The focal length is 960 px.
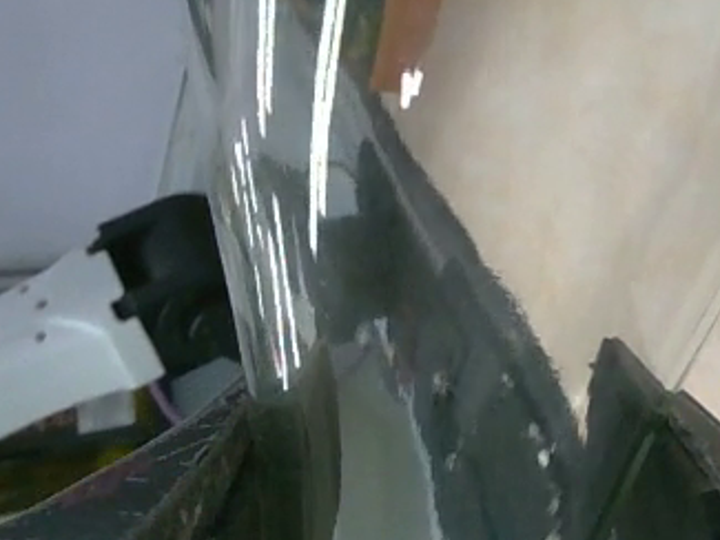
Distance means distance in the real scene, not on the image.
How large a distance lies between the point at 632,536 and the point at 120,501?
2.44 inches

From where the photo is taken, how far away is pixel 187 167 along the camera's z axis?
805mm

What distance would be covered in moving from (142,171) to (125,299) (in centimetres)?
38.3

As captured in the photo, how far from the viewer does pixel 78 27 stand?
2.410ft

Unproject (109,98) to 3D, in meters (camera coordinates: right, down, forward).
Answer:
(-0.196, -0.137, 0.788)

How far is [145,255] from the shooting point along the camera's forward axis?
19.89 inches

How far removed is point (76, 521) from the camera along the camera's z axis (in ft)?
0.281

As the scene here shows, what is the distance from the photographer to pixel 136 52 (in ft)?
2.524

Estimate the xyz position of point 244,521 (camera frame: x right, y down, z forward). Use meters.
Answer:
(-0.011, 0.025, 0.100)

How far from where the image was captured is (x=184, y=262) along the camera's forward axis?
49.9 centimetres

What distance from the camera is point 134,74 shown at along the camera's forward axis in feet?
2.565

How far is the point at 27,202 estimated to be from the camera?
82.2 centimetres

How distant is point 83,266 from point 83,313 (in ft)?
0.100

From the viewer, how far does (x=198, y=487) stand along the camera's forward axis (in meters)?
0.094

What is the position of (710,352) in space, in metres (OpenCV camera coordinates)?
(0.141, 0.034, 0.372)

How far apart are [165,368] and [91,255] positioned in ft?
0.229
